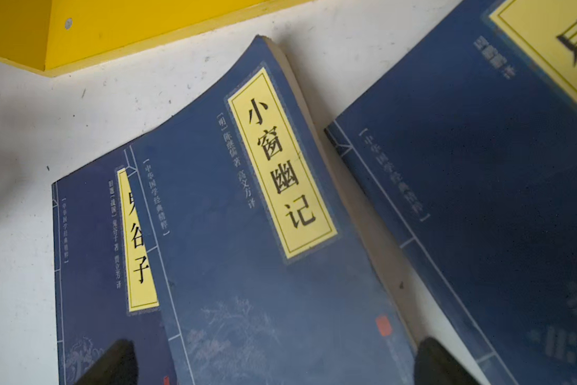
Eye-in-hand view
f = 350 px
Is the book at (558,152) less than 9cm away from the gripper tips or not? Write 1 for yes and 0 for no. 0
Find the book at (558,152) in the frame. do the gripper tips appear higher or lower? lower
